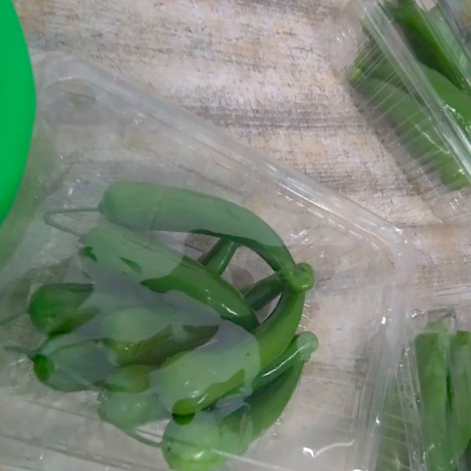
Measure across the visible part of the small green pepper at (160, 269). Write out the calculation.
Real span ≈ 7.5 cm
Edges: (86, 235), (253, 311)
Span in pixels = √((253 − 86)² + (311 − 235)²) = 183 px
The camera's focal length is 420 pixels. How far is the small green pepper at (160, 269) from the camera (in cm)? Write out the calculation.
Distance from the camera = focal length × real span ÷ span in pixels = 420 × 7.5 ÷ 183 = 17.2 cm
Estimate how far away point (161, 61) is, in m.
0.223
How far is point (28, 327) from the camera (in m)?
0.184
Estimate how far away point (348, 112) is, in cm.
27.0
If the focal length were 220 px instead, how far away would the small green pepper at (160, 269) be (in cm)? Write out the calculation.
Distance from the camera = focal length × real span ÷ span in pixels = 220 × 7.5 ÷ 183 = 9.0 cm
